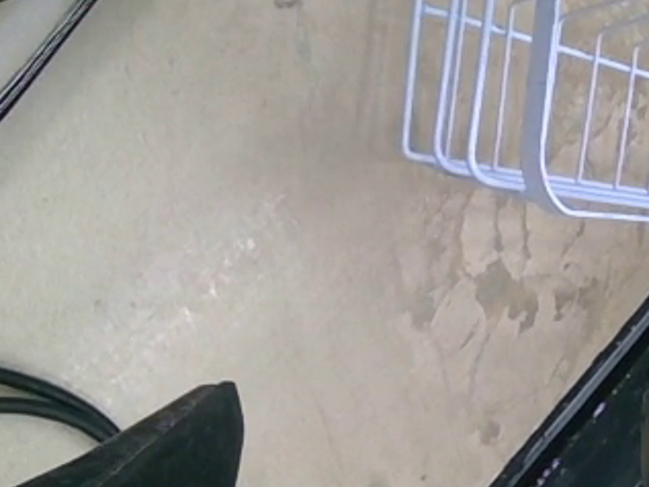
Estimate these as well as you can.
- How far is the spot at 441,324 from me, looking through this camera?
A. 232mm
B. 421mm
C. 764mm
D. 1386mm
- B
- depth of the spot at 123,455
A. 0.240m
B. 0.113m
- B
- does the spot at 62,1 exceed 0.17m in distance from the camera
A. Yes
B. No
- A
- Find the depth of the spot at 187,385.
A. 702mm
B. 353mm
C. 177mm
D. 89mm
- B
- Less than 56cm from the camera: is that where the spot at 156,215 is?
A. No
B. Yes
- B
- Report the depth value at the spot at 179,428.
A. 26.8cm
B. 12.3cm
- B
